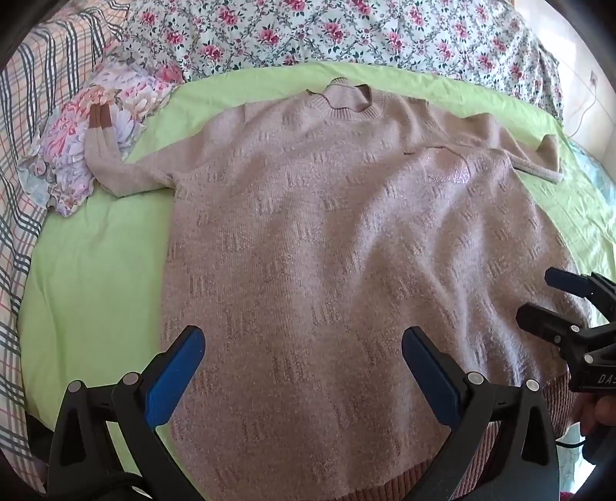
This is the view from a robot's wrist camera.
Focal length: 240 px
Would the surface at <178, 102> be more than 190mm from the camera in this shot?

Yes

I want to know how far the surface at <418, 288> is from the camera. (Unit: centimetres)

16.7cm

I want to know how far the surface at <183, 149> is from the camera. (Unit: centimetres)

32.2cm

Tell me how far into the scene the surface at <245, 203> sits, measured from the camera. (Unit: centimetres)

22.5cm

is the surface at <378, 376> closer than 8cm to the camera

No

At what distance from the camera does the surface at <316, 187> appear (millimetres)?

245mm

